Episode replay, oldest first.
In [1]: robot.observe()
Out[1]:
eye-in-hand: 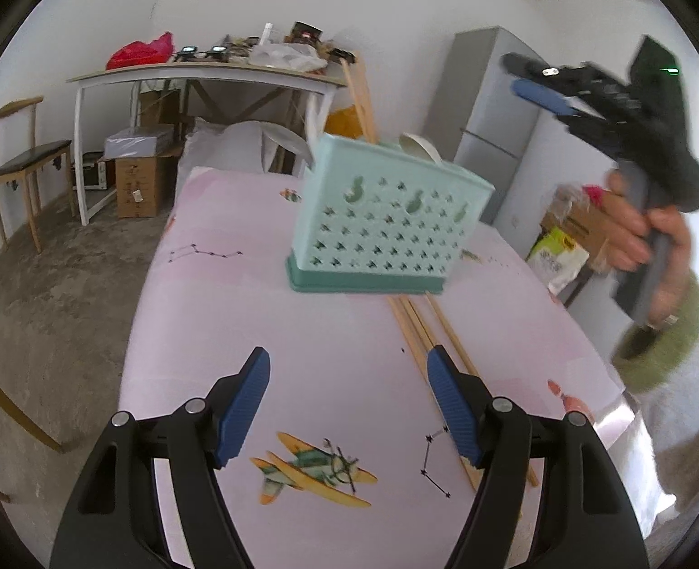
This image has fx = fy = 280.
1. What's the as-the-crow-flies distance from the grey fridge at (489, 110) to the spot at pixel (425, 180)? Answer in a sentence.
The distance separating the grey fridge at (489, 110) and the spot at pixel (425, 180) is roughly 186 cm.
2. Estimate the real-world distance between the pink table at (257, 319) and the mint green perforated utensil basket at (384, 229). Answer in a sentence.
The mint green perforated utensil basket at (384, 229) lies at a distance from the pink table at (257, 319) of about 13 cm.
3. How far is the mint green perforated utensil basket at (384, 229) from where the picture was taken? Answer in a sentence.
Looking through the camera, the mint green perforated utensil basket at (384, 229) is about 24 cm away.
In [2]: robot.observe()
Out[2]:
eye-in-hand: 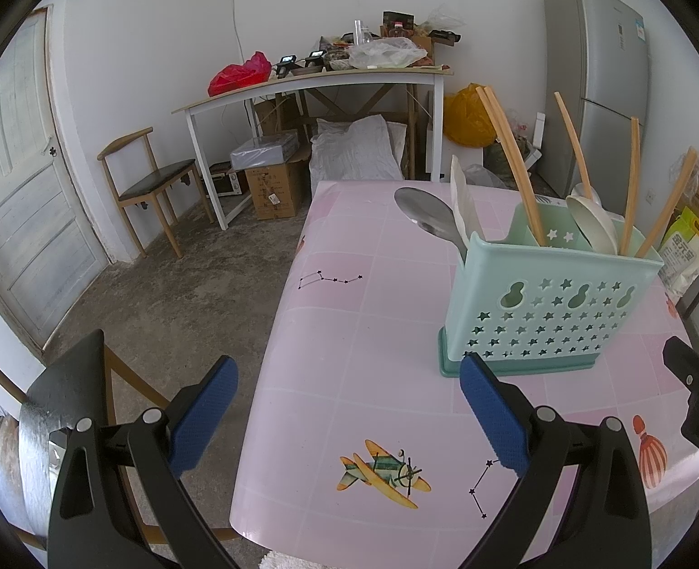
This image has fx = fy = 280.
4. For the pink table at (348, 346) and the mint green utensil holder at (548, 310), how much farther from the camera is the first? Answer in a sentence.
The camera's distance to the pink table at (348, 346) is greater than its distance to the mint green utensil holder at (548, 310) by 11 cm.
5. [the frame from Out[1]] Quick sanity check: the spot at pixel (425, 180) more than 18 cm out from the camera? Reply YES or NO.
YES.
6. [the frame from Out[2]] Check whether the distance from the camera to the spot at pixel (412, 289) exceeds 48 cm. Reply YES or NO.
NO.
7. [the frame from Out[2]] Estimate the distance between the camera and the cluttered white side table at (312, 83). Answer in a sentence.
The distance from the camera to the cluttered white side table at (312, 83) is 80 cm.
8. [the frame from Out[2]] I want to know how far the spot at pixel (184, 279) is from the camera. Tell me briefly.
The depth of the spot at pixel (184, 279) is 116 cm.
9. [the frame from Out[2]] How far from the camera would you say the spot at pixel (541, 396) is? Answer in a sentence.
The distance between the camera and the spot at pixel (541, 396) comes out to 20 cm.
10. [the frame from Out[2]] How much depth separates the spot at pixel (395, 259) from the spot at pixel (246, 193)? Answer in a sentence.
Subtracting the depth of the spot at pixel (395, 259) from that of the spot at pixel (246, 193) gives 141 cm.
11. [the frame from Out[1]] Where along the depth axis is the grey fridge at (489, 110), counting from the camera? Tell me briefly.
The grey fridge at (489, 110) sits 145 cm from the camera.
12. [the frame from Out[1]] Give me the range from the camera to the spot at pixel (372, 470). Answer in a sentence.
The range from the camera to the spot at pixel (372, 470) is 15 cm.
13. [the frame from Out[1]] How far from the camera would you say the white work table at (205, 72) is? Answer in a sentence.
The distance from the camera to the white work table at (205, 72) is 65 cm.
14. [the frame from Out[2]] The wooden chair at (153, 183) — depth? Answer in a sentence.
The range from the camera to the wooden chair at (153, 183) is 110 cm.
